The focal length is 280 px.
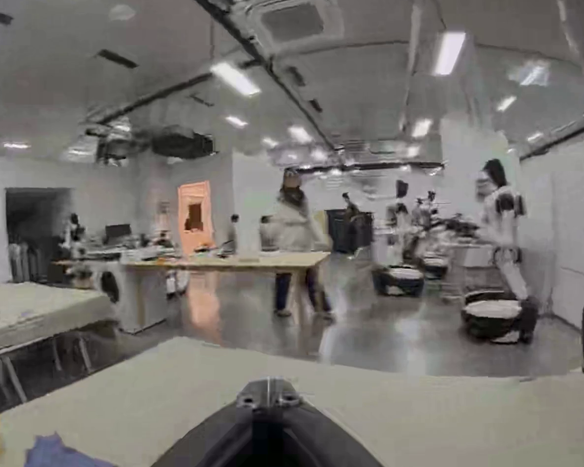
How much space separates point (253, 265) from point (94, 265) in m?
1.843

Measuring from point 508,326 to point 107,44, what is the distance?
7.534 meters

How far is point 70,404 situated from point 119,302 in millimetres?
1995

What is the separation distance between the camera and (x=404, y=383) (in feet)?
2.681

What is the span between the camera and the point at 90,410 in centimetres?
60.0

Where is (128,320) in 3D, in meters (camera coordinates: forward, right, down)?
(2.319, -1.600, 0.823)

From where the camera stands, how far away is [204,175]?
24.424ft

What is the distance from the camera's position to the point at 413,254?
4.701 m

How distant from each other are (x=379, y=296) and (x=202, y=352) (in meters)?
3.041

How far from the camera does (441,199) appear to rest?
5.117m

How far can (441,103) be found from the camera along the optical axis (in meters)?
4.997

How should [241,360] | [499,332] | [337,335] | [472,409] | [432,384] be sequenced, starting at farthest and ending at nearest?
[337,335]
[499,332]
[241,360]
[432,384]
[472,409]

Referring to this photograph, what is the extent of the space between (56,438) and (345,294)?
380.3 centimetres

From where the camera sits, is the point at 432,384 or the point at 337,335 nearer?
the point at 432,384

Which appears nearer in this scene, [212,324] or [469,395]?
[469,395]

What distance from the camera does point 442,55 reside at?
3.187 meters

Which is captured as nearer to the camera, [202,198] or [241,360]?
[241,360]

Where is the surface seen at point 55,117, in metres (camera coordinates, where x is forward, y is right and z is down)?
(4.954, -5.793, -3.160)

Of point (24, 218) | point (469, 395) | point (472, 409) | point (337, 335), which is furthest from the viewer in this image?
point (24, 218)

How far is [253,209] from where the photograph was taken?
7762mm

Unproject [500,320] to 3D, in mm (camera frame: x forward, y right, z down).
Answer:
(1790, 1705, 642)

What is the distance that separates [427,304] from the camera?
314.1 cm

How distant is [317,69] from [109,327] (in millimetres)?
7050
